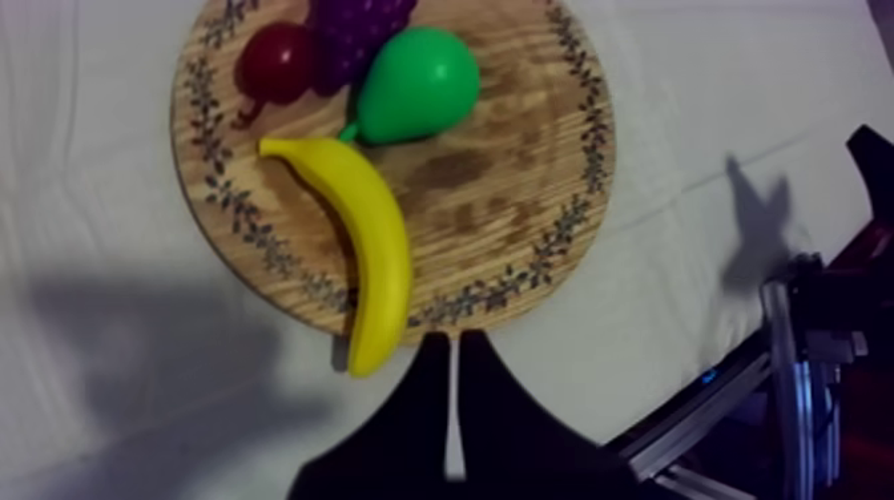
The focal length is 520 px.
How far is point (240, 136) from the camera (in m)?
0.306
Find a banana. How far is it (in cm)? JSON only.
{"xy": [361, 246], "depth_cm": 30.1}
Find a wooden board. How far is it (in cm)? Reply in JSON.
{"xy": [532, 173], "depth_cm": 37.5}
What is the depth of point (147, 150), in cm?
29.2
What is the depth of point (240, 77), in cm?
30.6
